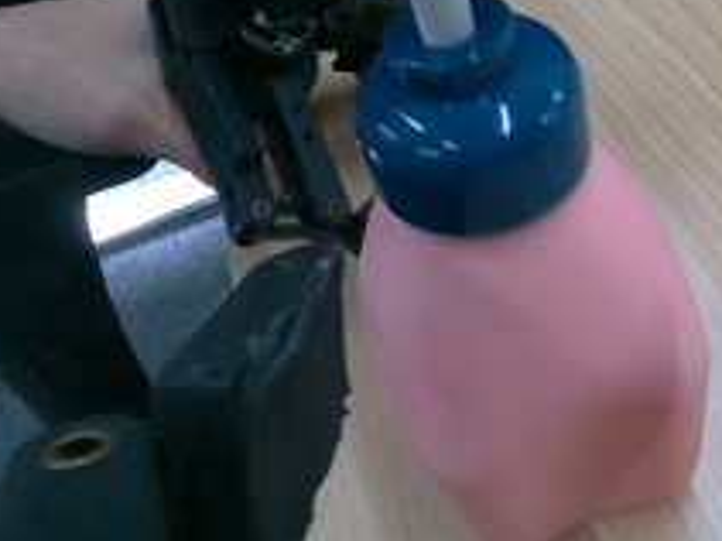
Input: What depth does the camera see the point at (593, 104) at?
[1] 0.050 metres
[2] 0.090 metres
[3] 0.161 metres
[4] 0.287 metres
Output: [4] 0.287 metres
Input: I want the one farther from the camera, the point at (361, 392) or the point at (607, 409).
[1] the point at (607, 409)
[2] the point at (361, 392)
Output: [2] the point at (361, 392)
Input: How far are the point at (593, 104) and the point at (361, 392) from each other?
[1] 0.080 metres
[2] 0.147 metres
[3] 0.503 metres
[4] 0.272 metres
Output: [2] 0.147 metres
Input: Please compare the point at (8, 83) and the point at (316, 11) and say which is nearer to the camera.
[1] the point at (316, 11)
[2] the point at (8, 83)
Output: [1] the point at (316, 11)
